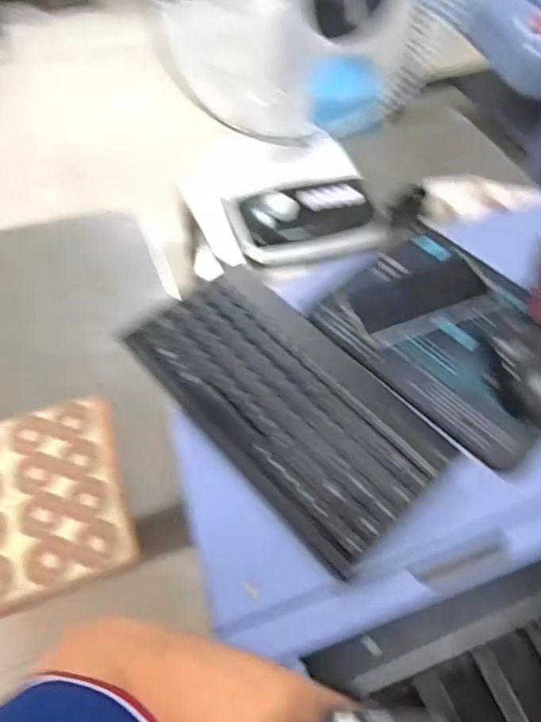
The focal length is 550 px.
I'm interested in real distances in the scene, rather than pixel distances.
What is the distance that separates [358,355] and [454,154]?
818mm

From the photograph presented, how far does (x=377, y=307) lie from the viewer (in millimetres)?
569

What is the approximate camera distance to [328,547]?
16.50 inches

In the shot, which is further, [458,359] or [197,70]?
[197,70]

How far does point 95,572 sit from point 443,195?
87.9 cm

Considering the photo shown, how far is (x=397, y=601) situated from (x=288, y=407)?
17.4 cm

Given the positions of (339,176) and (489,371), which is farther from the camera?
(339,176)

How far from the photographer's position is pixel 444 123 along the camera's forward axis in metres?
1.151

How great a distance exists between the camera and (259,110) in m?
0.874

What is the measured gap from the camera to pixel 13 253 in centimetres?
100.8

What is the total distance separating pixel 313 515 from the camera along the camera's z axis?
0.425 m

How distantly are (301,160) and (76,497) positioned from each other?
2.584 ft

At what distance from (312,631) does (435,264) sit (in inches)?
15.48

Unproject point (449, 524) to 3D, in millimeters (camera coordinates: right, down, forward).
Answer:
(147, 134, 450)

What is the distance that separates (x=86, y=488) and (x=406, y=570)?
449 millimetres

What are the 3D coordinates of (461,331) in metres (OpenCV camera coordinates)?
(0.194, -0.030, 0.557)

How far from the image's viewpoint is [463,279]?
0.587m

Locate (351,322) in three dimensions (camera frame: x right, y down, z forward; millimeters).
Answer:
(82, -39, 554)

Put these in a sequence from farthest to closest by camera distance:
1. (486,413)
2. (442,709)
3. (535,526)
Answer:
1. (486,413)
2. (535,526)
3. (442,709)

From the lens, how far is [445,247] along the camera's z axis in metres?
0.621

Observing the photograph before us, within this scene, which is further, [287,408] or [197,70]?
[197,70]

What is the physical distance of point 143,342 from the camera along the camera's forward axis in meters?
0.507

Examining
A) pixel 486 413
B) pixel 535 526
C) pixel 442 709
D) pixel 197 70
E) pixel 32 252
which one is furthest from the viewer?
pixel 32 252
